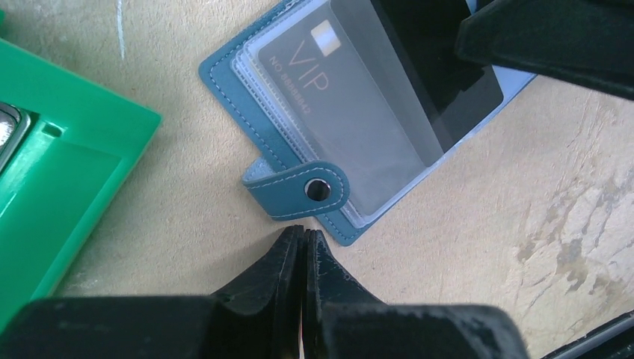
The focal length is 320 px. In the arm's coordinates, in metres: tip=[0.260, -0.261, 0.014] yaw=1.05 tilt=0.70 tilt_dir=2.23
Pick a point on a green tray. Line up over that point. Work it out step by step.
Green tray: at (75, 156)
Going straight down, the gripper lands at: (301, 231)
Gap right in the image ≈ -0.071 m
Gap up in the image ≈ 0.043 m
Image right, in the arm's axes = (cos(yaw), sin(yaw)) = (cos(1.05), sin(1.05)) = (0.498, 0.867)
Image up, in the arm's axes = (-sin(yaw), cos(yaw)) = (-0.867, 0.498)
Move = gap right × image right + gap up × image up = -0.071 × (0.498, 0.867) + 0.043 × (-0.867, 0.498) = (-0.073, -0.040) m
New position = tip + move = (0.260, -0.261) + (-0.073, -0.040) = (0.187, -0.301) m
Distance to move = √((-0.073)² + (-0.040)²) = 0.083 m
Lined up already (within 0.02 m)? 0.083 ≥ 0.02, so no
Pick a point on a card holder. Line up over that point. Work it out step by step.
Card holder: at (357, 106)
Going straight down, the gripper lands at: (301, 231)
Gap right in the image ≈ 0.021 m
Gap up in the image ≈ 0.057 m
Image right, in the arm's axes = (cos(yaw), sin(yaw)) = (cos(1.05), sin(1.05)) = (0.498, 0.867)
Image up, in the arm's axes = (-sin(yaw), cos(yaw)) = (-0.867, 0.498)
Move = gap right × image right + gap up × image up = 0.021 × (0.498, 0.867) + 0.057 × (-0.867, 0.498) = (-0.039, 0.047) m
New position = tip + move = (0.260, -0.261) + (-0.039, 0.047) = (0.221, -0.214) m
Distance to move = √((-0.039)² + 0.047²) = 0.061 m
Lined up already (within 0.02 m)? 0.061 ≥ 0.02, so no
